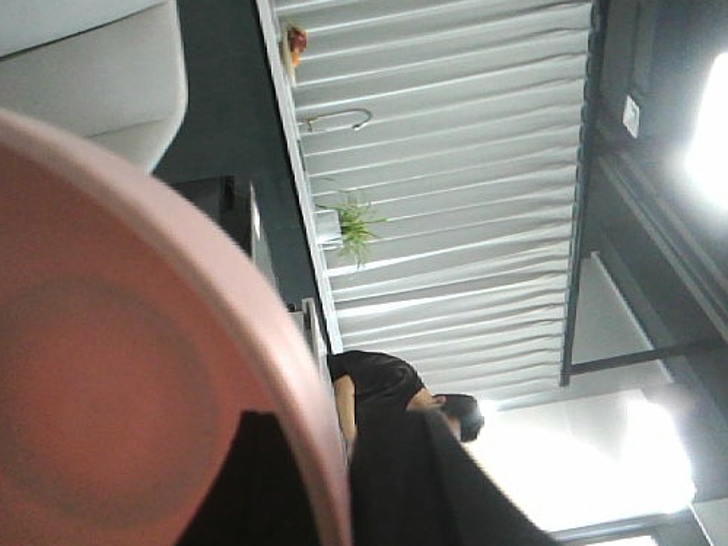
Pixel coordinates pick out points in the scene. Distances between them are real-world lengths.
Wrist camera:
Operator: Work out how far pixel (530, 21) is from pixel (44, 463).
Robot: 320.1 centimetres
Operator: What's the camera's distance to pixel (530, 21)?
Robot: It's 306.1 centimetres away.
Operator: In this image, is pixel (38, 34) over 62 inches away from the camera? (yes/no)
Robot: No.
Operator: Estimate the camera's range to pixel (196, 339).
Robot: Its depth is about 14.7 centimetres.
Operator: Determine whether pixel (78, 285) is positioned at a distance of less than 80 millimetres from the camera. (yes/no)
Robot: No.
